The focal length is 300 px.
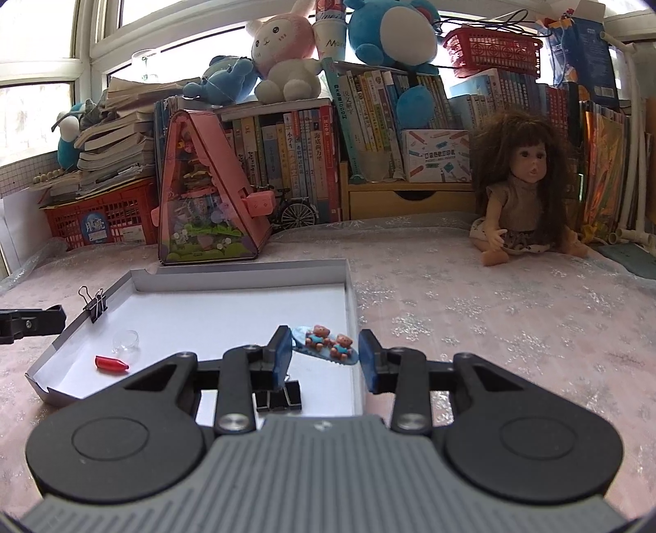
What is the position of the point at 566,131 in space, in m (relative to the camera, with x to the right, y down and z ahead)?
(0.509, -0.272, 0.448)

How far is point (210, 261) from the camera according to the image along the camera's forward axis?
1.557ft

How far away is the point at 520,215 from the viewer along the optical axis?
40.9cm

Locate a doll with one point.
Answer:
(520, 197)

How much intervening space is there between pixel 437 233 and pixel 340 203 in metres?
0.181

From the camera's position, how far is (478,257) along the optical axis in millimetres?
414

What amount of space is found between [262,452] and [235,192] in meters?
0.458

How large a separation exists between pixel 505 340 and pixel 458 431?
0.247 m

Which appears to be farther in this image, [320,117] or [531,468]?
[320,117]

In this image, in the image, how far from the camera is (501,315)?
0.925 feet

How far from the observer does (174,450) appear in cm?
4.4

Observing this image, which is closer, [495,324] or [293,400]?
[293,400]

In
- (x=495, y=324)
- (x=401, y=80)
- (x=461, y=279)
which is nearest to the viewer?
(x=495, y=324)

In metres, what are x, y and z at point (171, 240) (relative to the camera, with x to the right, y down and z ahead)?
(-0.258, -0.035, 0.471)

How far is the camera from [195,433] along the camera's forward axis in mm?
50

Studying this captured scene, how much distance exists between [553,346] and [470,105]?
444 mm

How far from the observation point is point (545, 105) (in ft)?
1.477

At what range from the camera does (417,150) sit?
0.500 meters

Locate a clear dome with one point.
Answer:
(125, 340)
